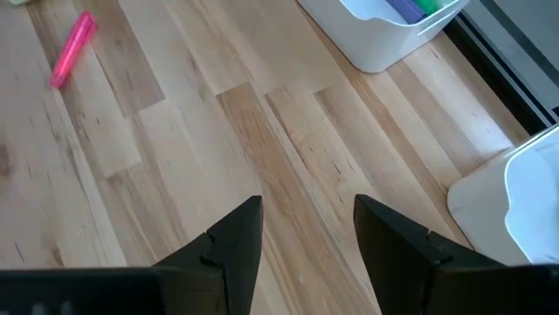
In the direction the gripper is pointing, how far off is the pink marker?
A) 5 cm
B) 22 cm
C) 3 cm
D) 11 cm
B)

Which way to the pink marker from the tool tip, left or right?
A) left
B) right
A)

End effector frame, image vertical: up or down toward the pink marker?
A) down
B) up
B)

